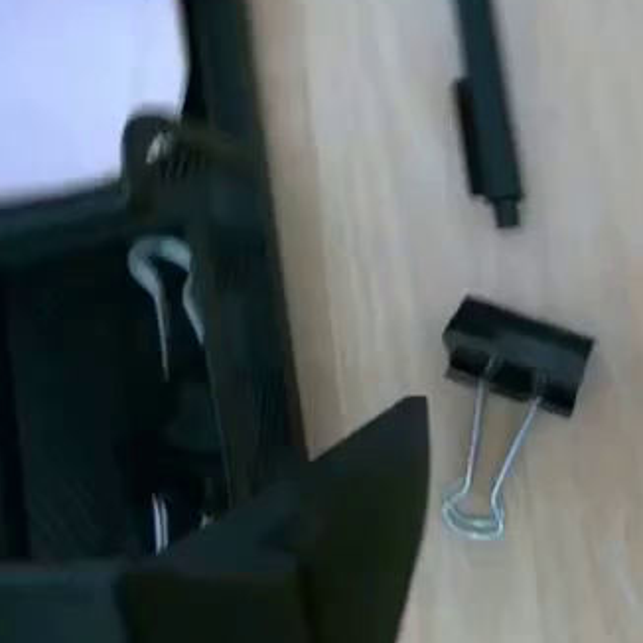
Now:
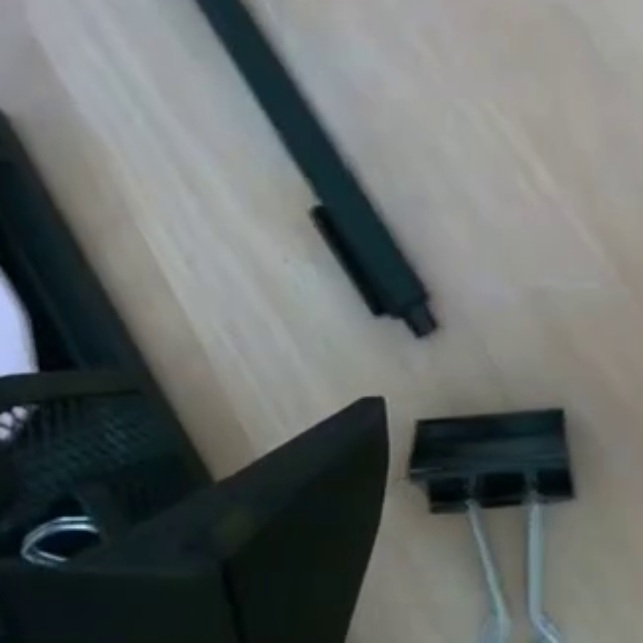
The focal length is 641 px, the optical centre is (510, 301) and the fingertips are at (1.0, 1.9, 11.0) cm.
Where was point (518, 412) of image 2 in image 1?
[553, 326]
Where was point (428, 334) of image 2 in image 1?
[508, 228]
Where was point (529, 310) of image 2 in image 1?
[602, 246]
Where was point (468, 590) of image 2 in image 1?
[451, 450]
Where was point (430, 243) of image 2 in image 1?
[544, 154]
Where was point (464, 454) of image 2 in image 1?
[496, 338]
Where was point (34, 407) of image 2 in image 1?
[176, 145]
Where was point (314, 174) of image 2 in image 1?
[470, 52]
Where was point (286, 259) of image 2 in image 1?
[415, 119]
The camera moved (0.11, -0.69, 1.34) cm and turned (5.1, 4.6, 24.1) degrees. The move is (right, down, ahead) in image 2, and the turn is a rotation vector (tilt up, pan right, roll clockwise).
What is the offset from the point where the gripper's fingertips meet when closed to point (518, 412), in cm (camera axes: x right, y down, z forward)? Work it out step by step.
Match in image 1: (553, 326)
Lens distortion: small
Corrected for the turn = (553, 326) rotated by (-5.1, -4.6, -24.1) degrees = (521, 373)
Parallax in y = 373 - 412 = -39 px
Pixels from centre = 373 - 301 = 72 px
Depth = (focal length * move down - pixels from centre * move ahead) / parallax = (641 * (-0.69) - 72 * 1.34) / (-39) = (-442.29 - 96.48) / (-39) = -538.77 / (-39) = 13.8 cm
Right of the camera = (x - centre x) * depth / focal length = (518 - 510) * 13.8 / 641 = 0.2 cm
Down from the camera = (y - centre y) * depth / focal length = (412 - 301) * 13.8 / 641 = 2.4 cm
Offset = (right, down, depth) - fingertips = (0.2, 2.4, 13.8) - (1.0, 1.9, 11.0) = (-0.8, 0.5, 2.8) cm
Would closing now pinch that exact spot? no
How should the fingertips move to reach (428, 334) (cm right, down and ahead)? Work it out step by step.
Match in image 1: (508, 228)
Lens distortion: small
Corrected for the turn = (508, 228) rotated by (-5.1, -4.6, -24.1) degrees = (440, 301)
Parallax in y = 301 - 334 = -33 px
Pixels from centre = 301 - 301 = 0 px
Depth = (focal length * move down - pixels from centre * move ahead) / parallax = (641 * (-0.69) - 0 * 1.34) / (-33) = (-442.29 - 0) / (-33) = -442.29 / (-33) = 13.4 cm
Right of the camera = (x - centre x) * depth / focal length = (428 - 510) * 13.4 / 641 = -1.7 cm
Down from the camera = (y - centre y) * depth / focal length = (334 - 301) * 13.4 / 641 = 0.7 cm
Offset = (right, down, depth) - fingertips = (-1.7, 0.7, 13.4) - (1.0, 1.9, 11.0) = (-2.7, -1.2, 2.4) cm
Would closing now pinch that exact spot? no
